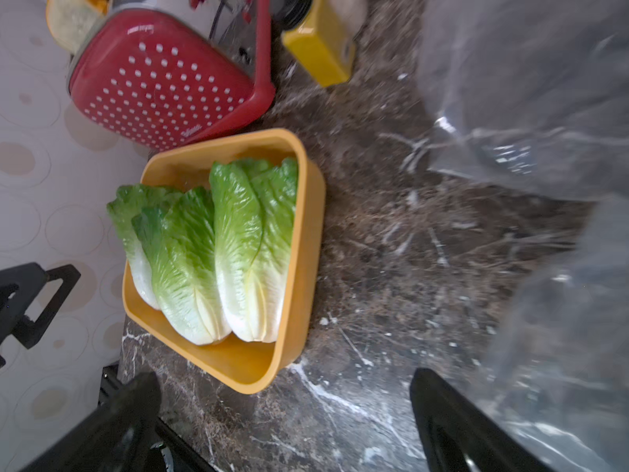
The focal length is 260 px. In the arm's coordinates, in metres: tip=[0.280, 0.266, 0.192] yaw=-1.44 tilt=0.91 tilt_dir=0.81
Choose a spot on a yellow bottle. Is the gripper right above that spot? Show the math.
Yellow bottle: at (318, 41)
Spot straight below the gripper: (414, 331)
Gap right in the picture ≈ -0.047 m
Gap up in the picture ≈ 0.252 m
Picture right, in the arm's axes = (cos(yaw), sin(yaw)) = (cos(-1.44), sin(-1.44)) = (0.130, -0.991)
Picture up, in the arm's axes = (-sin(yaw), cos(yaw)) = (0.991, 0.130)
Move = gap right * picture right + gap up * picture up = -0.047 * (0.130, -0.991) + 0.252 * (0.991, 0.130) = (0.244, 0.079) m
New position = tip + move = (0.280, 0.266) + (0.244, 0.079) = (0.524, 0.345) m
Distance to move = sqrt(0.244^2 + 0.079^2) = 0.256 m
Lined up (within 0.02 m)? 0.256 >= 0.02, so no
